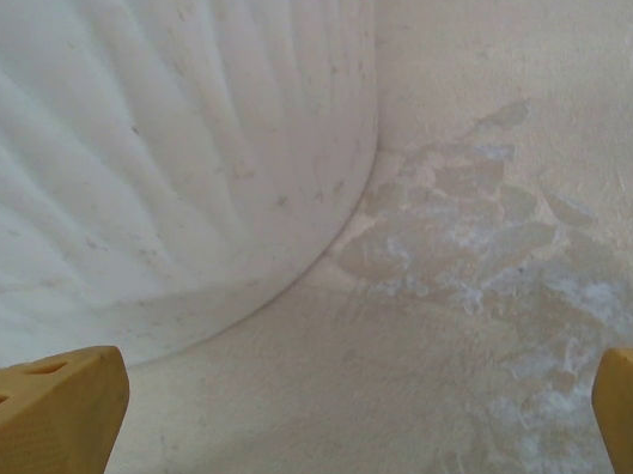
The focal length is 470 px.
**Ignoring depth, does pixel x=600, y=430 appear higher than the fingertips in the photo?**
No.

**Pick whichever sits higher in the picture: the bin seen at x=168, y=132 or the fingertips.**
The bin seen at x=168, y=132.

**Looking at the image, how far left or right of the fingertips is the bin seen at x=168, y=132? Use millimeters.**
Left: 39 millimeters.

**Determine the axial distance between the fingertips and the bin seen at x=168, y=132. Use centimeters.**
About 2.2 centimeters.

